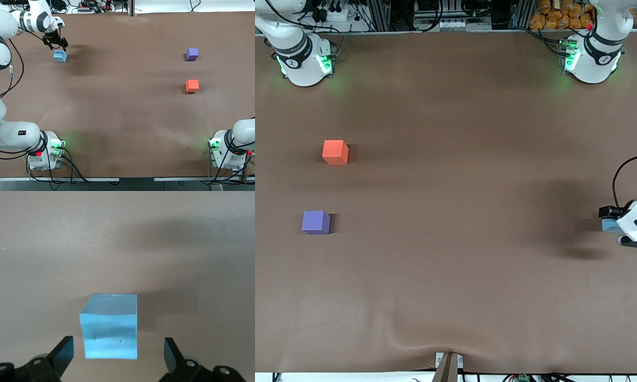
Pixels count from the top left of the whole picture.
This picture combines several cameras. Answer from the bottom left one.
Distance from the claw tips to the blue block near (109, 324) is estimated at 2.8 centimeters.
